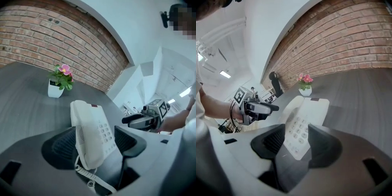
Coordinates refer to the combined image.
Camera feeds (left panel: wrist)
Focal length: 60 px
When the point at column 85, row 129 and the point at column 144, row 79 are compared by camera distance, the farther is the point at column 144, row 79.
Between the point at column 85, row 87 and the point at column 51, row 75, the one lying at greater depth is the point at column 85, row 87.
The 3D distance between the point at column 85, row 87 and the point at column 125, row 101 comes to 145.0 cm.
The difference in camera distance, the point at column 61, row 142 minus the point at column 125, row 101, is -161.7 cm.
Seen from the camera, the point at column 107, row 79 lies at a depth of 86.6 cm.
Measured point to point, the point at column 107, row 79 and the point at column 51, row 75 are 77.6 cm apart.
